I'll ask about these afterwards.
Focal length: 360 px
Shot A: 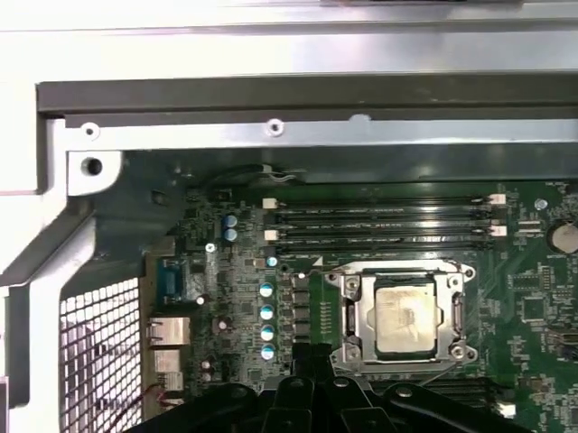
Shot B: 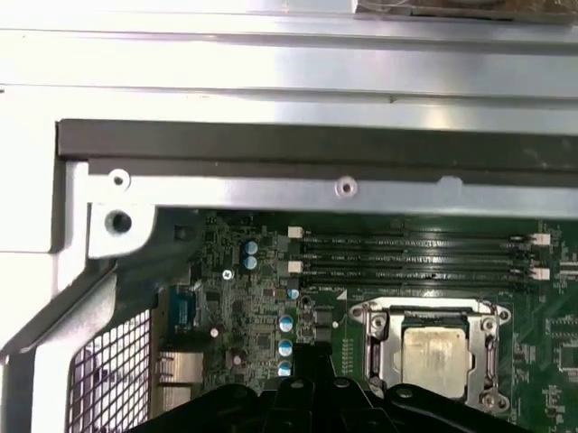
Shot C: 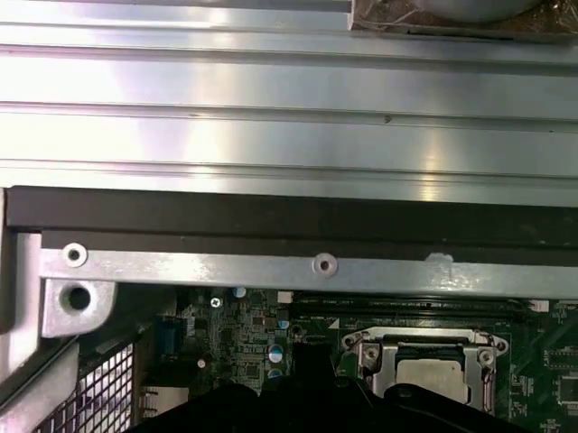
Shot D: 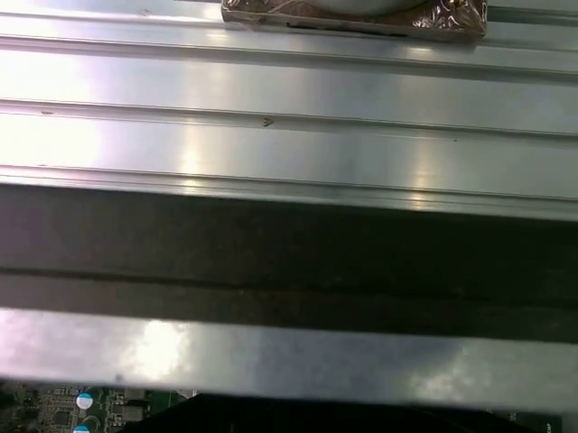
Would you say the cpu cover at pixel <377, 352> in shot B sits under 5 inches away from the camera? no
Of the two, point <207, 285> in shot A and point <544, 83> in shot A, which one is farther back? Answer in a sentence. Point <207, 285> in shot A is more distant.
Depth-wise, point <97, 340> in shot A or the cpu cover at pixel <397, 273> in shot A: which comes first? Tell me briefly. Looks like point <97, 340> in shot A.
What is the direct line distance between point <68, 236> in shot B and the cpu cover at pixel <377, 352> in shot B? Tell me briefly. approx 7.6 inches
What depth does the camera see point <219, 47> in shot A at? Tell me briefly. Looks like 10.7 inches.
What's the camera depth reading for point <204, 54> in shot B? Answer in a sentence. The camera is 10.0 inches from point <204, 54> in shot B.
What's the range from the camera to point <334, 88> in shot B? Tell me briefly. Depth: 10.1 inches.
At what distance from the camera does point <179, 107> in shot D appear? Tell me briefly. Looks like 8.6 inches.
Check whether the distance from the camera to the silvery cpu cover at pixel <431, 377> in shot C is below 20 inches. yes
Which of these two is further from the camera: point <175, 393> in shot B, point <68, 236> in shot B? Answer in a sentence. The more distant is point <175, 393> in shot B.
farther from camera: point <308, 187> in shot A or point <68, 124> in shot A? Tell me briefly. point <308, 187> in shot A
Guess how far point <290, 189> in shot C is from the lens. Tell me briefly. 9.9 inches.
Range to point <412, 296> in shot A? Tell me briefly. About 9.3 inches from the camera.
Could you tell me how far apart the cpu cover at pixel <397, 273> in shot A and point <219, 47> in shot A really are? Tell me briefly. Around 8.4 inches.
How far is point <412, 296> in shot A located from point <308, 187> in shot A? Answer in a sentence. It's about 3.9 inches.
